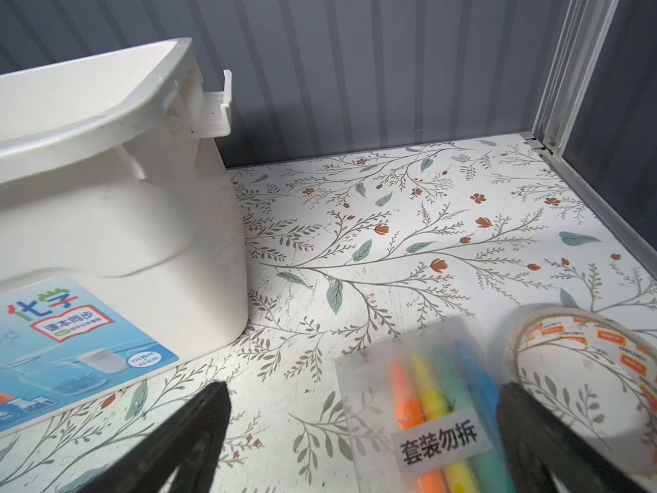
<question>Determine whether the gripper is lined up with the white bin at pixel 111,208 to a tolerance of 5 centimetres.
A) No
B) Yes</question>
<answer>A) No</answer>
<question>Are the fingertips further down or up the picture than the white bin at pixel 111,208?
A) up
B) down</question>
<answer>B) down</answer>
